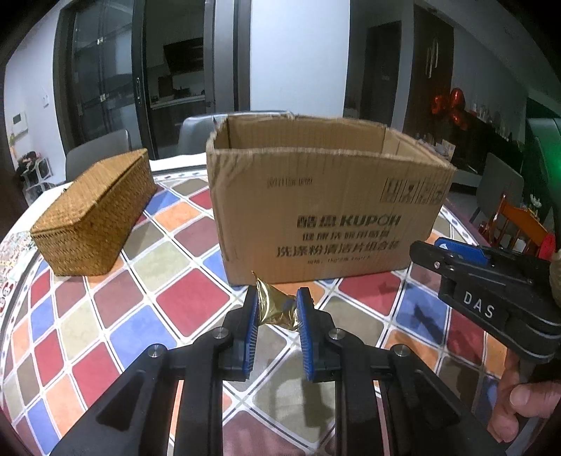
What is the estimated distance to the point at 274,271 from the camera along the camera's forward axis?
214 mm

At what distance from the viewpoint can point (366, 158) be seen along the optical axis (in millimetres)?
138

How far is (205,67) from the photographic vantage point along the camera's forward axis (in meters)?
1.06

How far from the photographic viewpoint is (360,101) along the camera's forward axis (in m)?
2.75

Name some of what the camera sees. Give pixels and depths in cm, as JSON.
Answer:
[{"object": "coloured diamond-pattern cloth", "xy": [119, 315], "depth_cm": 18.6}, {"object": "woven wicker basket", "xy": [94, 221], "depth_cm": 20.1}, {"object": "gold-wrapped candy", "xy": [275, 308], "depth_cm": 11.1}, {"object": "open cardboard box", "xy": [326, 217], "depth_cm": 17.3}]

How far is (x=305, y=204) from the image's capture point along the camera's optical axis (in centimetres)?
16.2

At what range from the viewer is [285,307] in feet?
0.37

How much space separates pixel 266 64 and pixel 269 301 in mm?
1315

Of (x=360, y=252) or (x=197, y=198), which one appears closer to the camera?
(x=360, y=252)

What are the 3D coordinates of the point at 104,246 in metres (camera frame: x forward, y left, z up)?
(0.223, 0.235, -0.011)

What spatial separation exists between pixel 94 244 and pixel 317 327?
282mm

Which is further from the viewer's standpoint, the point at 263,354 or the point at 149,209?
the point at 149,209

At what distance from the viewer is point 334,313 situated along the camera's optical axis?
0.21 m

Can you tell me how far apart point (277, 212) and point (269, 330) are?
112 millimetres

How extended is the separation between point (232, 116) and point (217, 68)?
1306mm

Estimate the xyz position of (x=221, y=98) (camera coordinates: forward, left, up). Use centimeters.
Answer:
(118.8, 38.1, 94.0)

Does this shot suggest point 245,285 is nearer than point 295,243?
No

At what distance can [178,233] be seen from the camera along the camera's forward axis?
0.30 m
